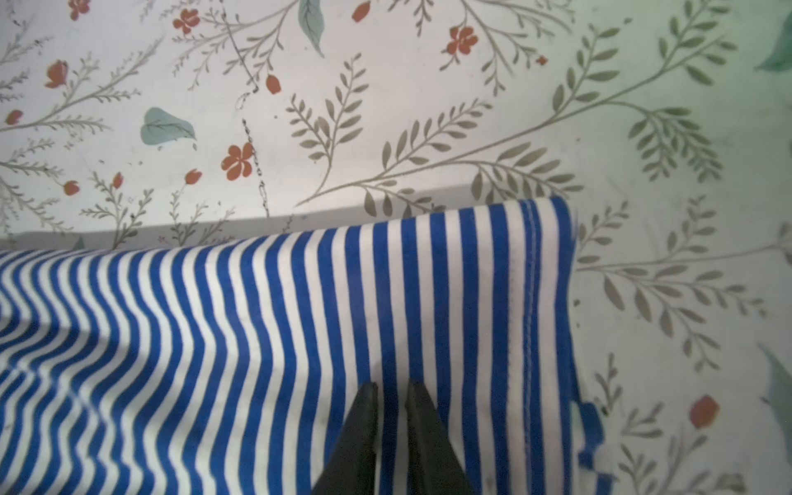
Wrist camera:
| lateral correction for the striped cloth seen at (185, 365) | left |
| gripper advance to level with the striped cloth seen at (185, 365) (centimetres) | 2 |
